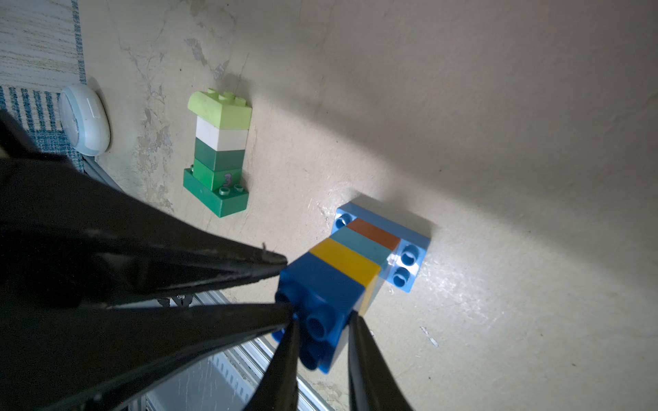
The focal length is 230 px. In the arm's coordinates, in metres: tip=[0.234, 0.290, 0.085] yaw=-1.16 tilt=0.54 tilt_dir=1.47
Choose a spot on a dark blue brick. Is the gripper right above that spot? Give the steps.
Dark blue brick: at (320, 284)
Where the gripper would land: (326, 335)
Offset right in the picture ~ -0.003 m
Offset up in the picture ~ 0.021 m
Picture right, in the arm's axes = (cos(yaw), sin(yaw)) = (cos(-1.16), sin(-1.16)) = (0.399, -0.917)
Picture up, in the arm's axes = (-sin(yaw), cos(yaw)) = (0.917, 0.399)
Move = offset right * picture right + offset up * picture up = -0.003 * (0.399, -0.917) + 0.021 * (0.917, 0.399) = (0.018, 0.011) m
New position = tip + move = (0.234, 0.290) + (0.018, 0.011) = (0.252, 0.301) m
Distance to move = sqrt(0.018**2 + 0.011**2) = 0.021 m
Lined up (within 0.02 m)? 0.021 >= 0.02, so no
